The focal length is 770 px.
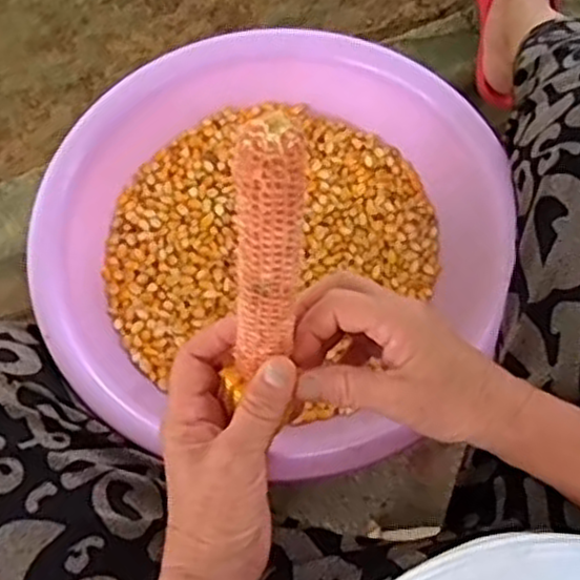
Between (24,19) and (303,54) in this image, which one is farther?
(24,19)

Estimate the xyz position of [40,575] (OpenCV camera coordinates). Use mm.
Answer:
(-128, 147, 410)

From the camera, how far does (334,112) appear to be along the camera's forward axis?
2.036 ft

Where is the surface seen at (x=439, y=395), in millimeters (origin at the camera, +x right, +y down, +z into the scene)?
(78, 55, 400)

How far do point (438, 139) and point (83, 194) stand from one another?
0.269 meters

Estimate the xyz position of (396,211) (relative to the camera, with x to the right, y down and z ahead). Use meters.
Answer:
(0.085, -0.063, 0.611)

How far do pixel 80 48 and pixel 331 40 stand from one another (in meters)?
0.466

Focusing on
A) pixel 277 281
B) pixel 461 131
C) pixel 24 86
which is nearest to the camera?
pixel 277 281

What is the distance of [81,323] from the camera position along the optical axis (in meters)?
0.532

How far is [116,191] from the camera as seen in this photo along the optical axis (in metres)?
0.603

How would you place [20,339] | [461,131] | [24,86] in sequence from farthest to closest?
[24,86], [461,131], [20,339]

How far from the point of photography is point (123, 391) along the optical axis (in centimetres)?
51.4

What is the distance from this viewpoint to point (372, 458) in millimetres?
473

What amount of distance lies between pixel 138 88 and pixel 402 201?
0.726 feet

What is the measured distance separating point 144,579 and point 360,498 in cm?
45.6

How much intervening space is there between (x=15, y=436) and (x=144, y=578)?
10.8 cm

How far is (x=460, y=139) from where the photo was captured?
56.8 centimetres

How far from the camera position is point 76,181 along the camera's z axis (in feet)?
1.838

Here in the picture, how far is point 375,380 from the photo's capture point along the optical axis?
0.405 metres

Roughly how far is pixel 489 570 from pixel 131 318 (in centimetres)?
32.4

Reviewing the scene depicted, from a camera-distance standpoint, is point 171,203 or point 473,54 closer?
point 171,203

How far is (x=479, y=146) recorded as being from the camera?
558 millimetres
